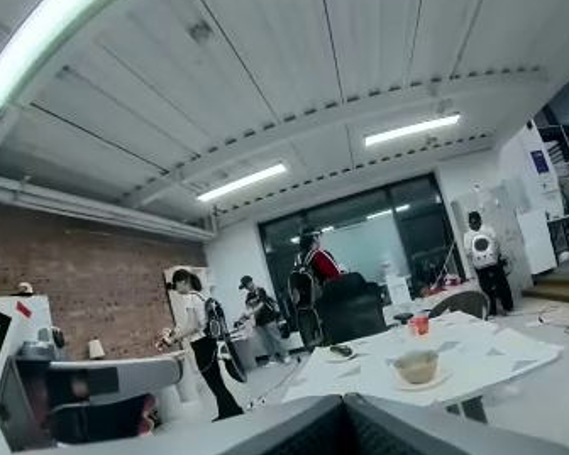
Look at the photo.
What depth does the camera see the bowl at in cm? (Use 'none' if it's out of view.)
Answer: 46 centimetres
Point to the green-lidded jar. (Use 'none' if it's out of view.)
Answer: none
